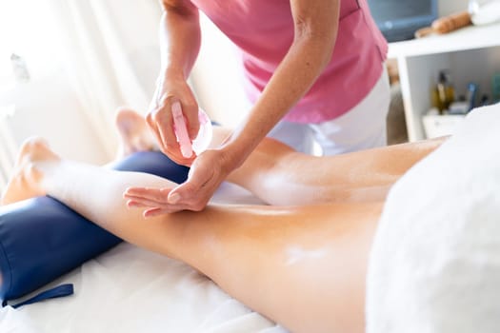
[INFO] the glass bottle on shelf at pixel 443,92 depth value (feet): 9.1
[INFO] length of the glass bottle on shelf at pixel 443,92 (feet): 0.6
